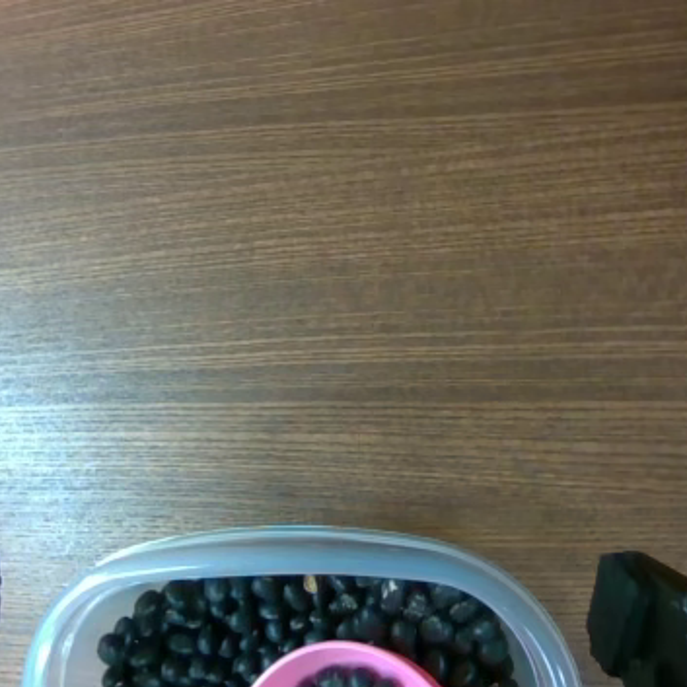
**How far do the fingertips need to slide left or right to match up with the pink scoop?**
right: 13 millimetres

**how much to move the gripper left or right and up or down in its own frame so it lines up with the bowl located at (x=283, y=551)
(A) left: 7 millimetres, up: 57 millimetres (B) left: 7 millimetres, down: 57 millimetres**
B

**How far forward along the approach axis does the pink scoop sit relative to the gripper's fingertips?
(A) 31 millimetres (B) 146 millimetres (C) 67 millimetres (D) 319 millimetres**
C

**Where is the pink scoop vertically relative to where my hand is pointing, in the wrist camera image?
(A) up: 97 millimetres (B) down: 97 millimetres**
B

